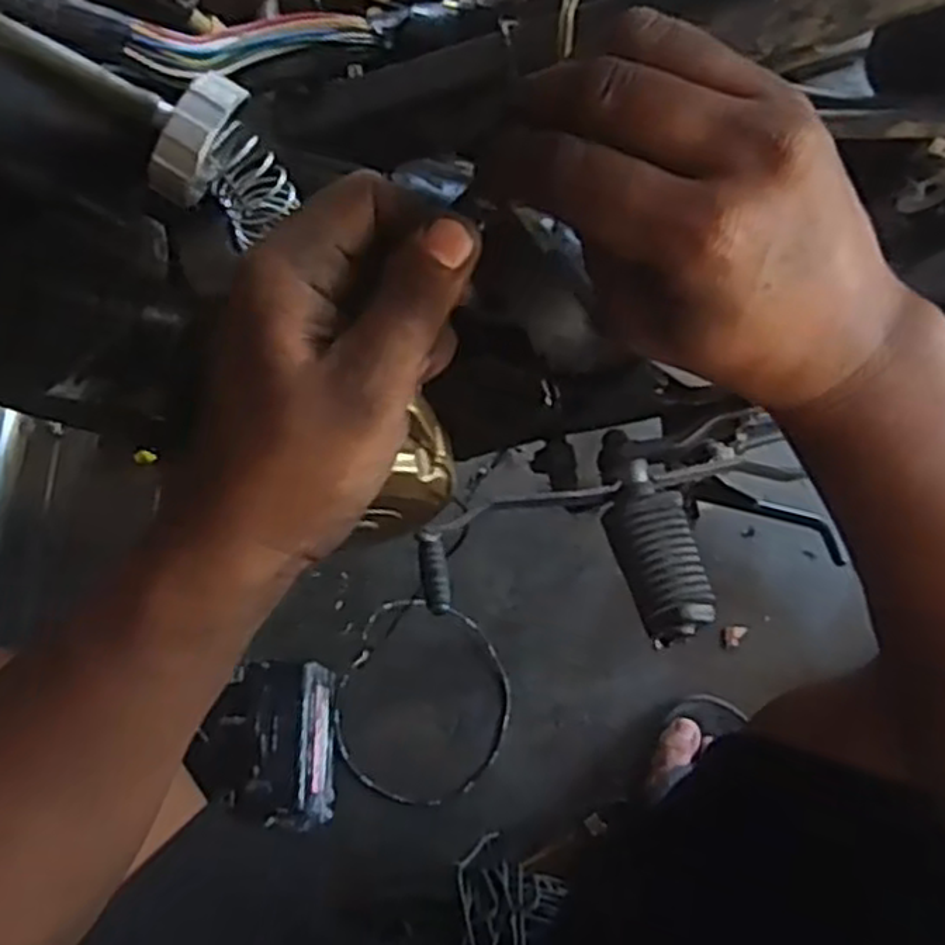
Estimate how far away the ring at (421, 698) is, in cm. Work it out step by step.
Opposite edges: (420, 597), (420, 808)
Real span ≈ 17.6 cm
Apparent span = 808 - 597 = 211 px
Focal length ≈ 920 px
Distance = focal length × real span / apparent span = 920 × 17.6 / 211 = 76.7 cm
